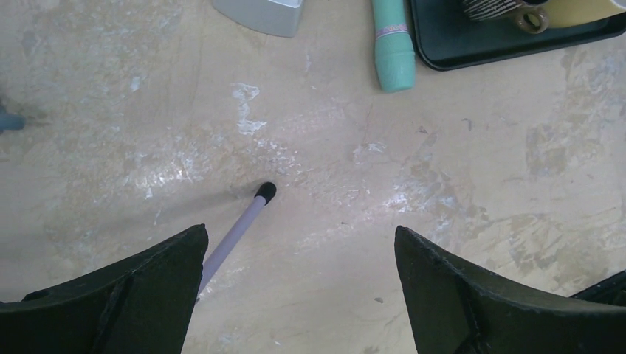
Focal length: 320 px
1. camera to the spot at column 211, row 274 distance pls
27.4 cm.
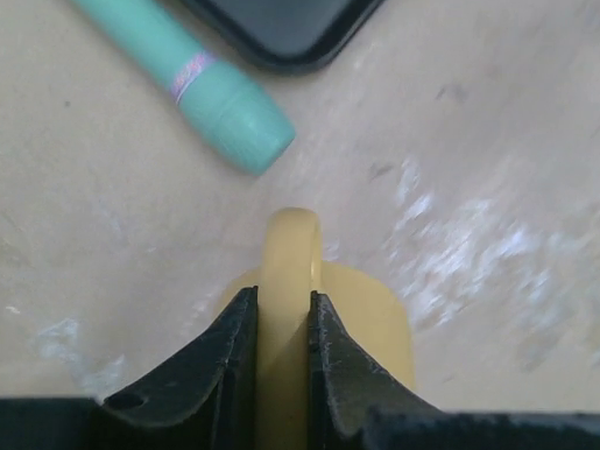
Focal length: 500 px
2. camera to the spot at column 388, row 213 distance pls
32.2 cm.
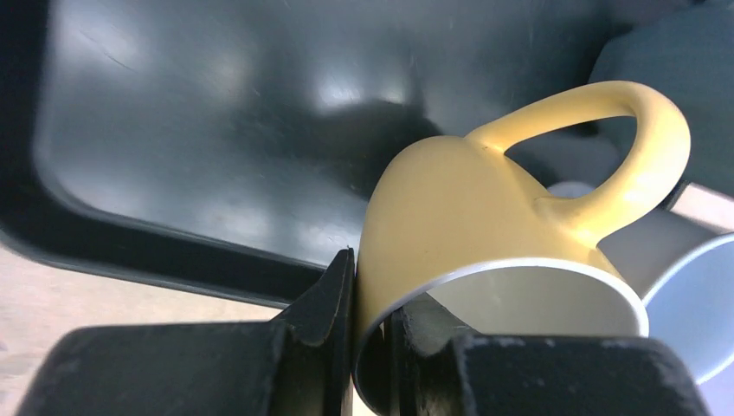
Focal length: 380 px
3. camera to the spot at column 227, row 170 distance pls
18.3 cm.
